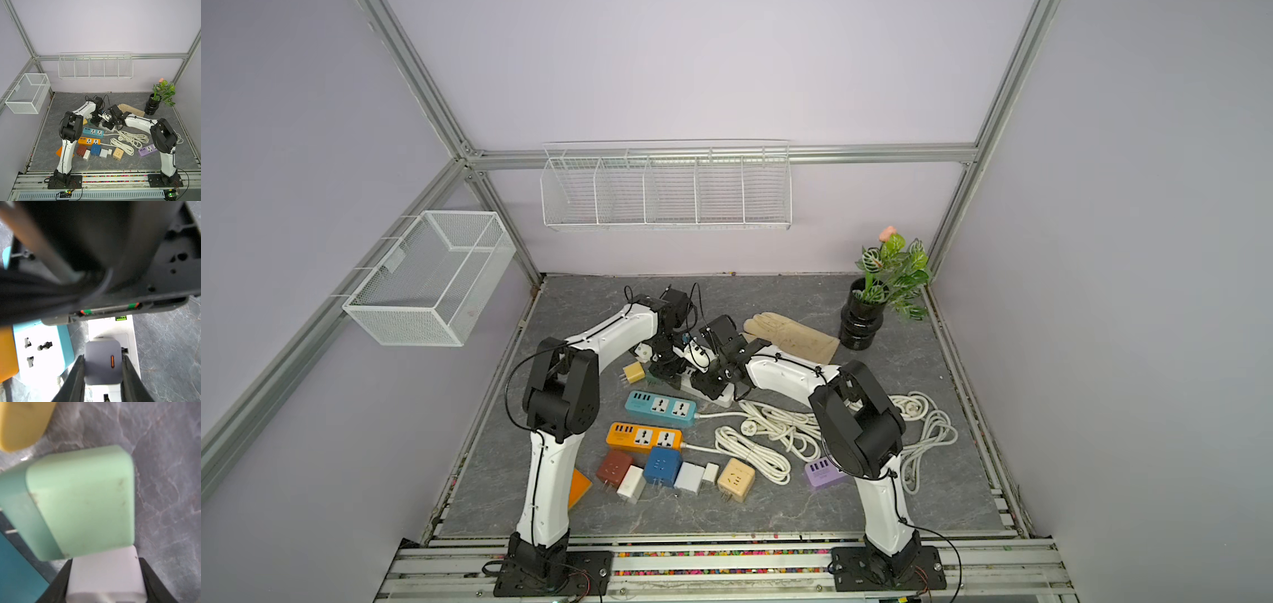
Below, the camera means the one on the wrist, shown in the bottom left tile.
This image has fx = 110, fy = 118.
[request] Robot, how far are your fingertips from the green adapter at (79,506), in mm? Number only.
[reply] 76
